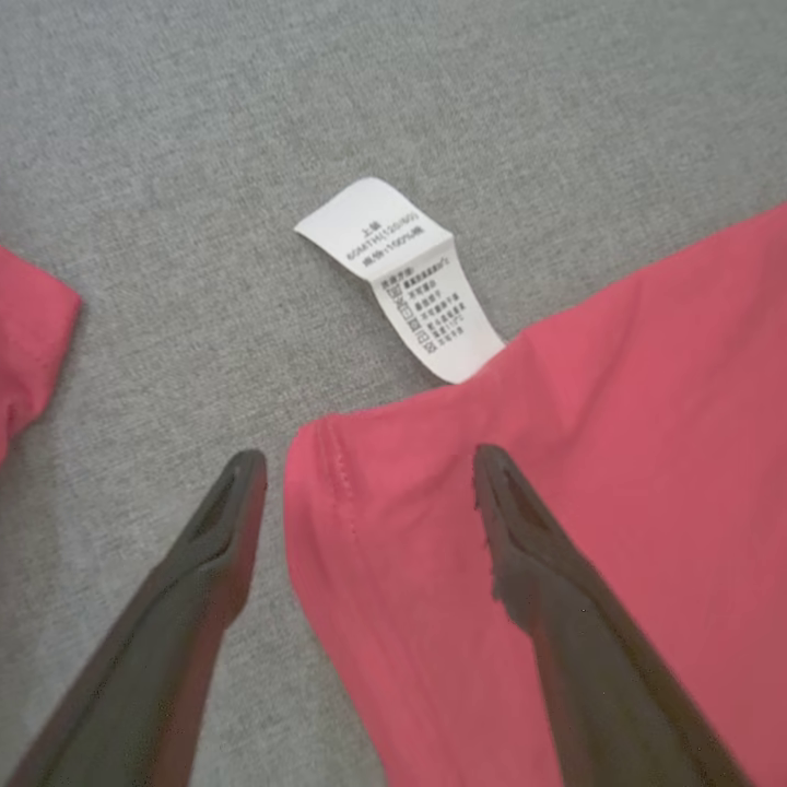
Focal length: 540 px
<question>Seen from the wrist camera, is moving the grey sofa cushion @ (589, 129) toward the white label @ (371, 227) a move to the right or to the left?</question>
<answer>left</answer>
<question>Would you say the white label @ (371, 227) is narrower than 2 inches?</question>
<answer>yes</answer>
